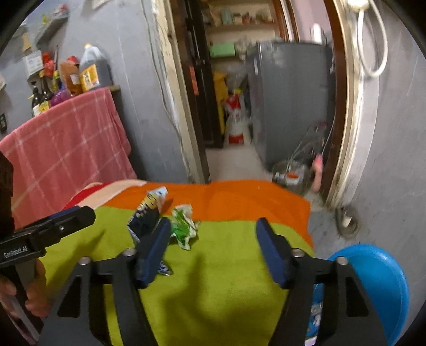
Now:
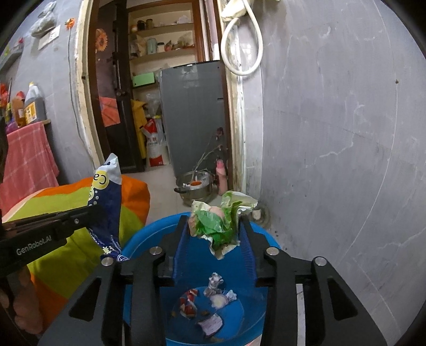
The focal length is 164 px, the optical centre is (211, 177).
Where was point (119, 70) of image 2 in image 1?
[196, 37]
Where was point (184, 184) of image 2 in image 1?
[277, 173]
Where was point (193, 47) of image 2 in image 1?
[274, 23]
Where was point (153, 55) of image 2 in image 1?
[229, 26]
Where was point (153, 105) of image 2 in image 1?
[235, 79]
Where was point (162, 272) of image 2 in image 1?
on the gripper
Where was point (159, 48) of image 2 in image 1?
[235, 19]
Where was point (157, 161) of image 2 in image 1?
[237, 139]
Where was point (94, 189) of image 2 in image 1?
moved
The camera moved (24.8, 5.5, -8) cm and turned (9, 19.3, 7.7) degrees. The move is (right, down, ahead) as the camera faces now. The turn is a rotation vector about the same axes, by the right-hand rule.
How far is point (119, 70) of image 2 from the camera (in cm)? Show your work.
In image 1: (196, 37)
Lens distortion: too large to triangulate
Estimated depth ≈ 108.1 cm
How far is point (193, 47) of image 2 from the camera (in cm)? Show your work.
In image 1: (274, 23)
Lens distortion: too large to triangulate
Estimated depth ≈ 148.3 cm
